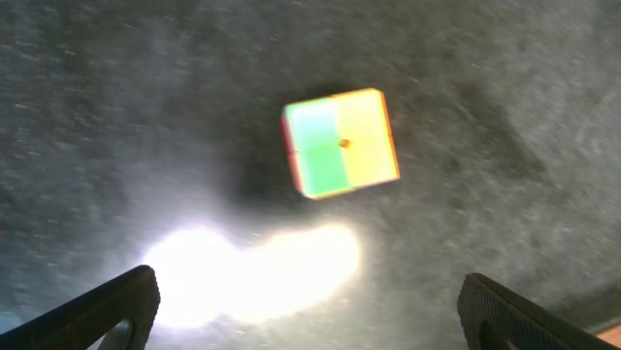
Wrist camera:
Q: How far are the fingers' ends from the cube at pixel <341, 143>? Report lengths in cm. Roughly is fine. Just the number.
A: 9
